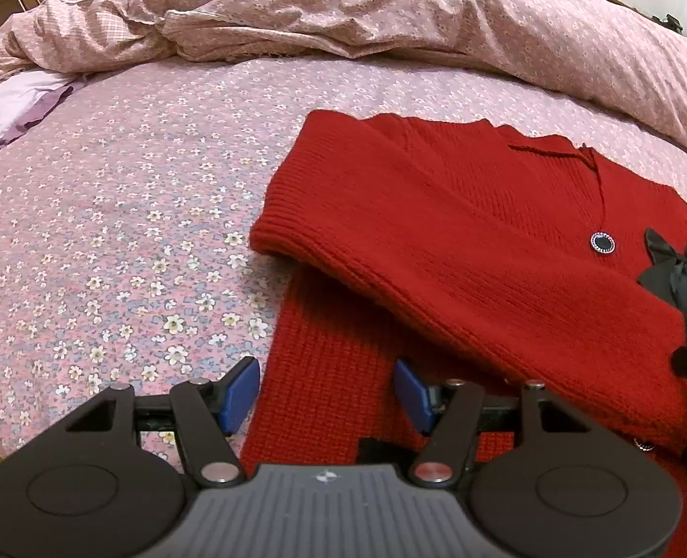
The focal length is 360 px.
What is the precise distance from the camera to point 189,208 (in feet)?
0.814

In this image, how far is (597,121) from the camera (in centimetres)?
41.0

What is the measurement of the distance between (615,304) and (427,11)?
1.472 feet

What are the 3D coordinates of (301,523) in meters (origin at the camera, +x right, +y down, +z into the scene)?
(-0.006, 0.038, 0.047)

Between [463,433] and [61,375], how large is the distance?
0.678ft

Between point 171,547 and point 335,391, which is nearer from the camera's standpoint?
point 171,547

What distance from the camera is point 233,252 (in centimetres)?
22.1

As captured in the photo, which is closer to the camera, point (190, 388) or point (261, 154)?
point (190, 388)

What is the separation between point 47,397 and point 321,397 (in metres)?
0.159

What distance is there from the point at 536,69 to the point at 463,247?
46.1 cm

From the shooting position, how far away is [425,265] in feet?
0.569

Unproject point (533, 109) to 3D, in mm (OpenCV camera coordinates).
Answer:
(256, -226, 399)

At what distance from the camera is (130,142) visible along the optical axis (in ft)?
1.036

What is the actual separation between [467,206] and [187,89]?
0.407m

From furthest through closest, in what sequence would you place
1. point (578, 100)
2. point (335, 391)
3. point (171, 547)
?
point (578, 100) → point (335, 391) → point (171, 547)

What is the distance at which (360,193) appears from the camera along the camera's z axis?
0.664 ft

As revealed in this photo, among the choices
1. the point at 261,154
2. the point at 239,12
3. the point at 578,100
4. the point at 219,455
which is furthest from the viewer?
the point at 578,100

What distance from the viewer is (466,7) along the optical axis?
15.08 inches

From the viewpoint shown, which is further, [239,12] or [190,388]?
[239,12]

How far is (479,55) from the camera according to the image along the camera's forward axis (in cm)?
43.7

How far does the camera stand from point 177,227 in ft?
0.770

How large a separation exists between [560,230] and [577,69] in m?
0.386

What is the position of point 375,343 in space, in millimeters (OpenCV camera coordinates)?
(15, 30, 170)
